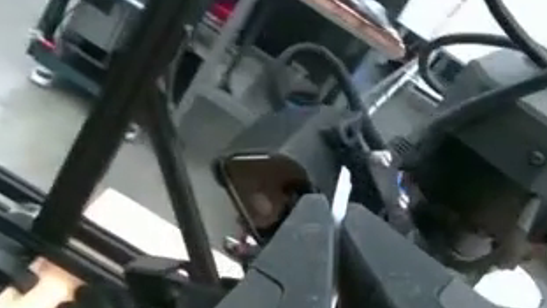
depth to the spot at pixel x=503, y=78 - 21.9 cm
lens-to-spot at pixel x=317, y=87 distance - 332.2 cm
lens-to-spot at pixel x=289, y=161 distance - 19.3 cm
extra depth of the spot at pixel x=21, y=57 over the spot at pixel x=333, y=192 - 239.0 cm
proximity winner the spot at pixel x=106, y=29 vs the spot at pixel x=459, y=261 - the spot at pixel x=459, y=261
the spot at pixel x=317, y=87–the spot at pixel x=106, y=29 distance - 131.1 cm
